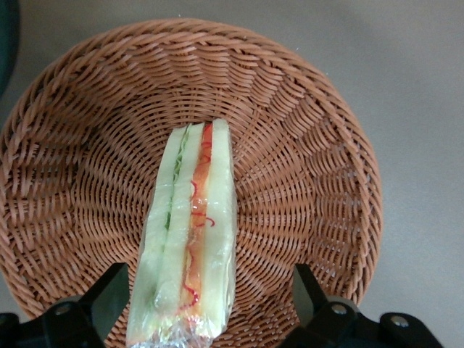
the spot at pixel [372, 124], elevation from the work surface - 0 millimetres
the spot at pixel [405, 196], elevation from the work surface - 0 millimetres
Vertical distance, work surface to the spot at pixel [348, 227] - 46 millimetres
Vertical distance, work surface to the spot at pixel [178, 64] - 33 millimetres
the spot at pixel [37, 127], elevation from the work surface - 47 millimetres
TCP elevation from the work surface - 101 millimetres
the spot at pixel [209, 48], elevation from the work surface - 49 millimetres
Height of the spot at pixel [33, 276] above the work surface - 45 millimetres
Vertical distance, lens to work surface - 253 millimetres
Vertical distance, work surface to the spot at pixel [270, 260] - 16 millimetres
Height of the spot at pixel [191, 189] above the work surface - 78 millimetres
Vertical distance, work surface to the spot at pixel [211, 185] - 78 millimetres
